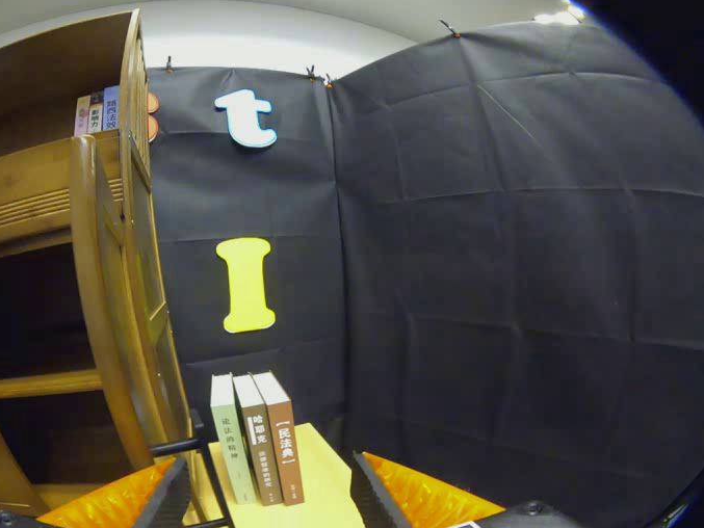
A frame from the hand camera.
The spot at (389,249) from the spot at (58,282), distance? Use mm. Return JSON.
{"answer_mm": 939}
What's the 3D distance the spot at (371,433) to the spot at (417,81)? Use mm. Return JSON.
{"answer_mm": 1366}
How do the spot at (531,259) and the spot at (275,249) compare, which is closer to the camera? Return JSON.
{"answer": "spot at (531,259)"}
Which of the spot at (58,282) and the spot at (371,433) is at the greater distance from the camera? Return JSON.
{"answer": "spot at (371,433)"}
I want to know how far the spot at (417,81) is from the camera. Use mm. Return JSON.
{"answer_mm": 940}
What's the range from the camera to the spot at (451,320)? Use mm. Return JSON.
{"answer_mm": 868}
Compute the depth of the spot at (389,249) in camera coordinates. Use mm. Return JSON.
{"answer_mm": 1028}
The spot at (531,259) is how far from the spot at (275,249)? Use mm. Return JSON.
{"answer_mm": 749}
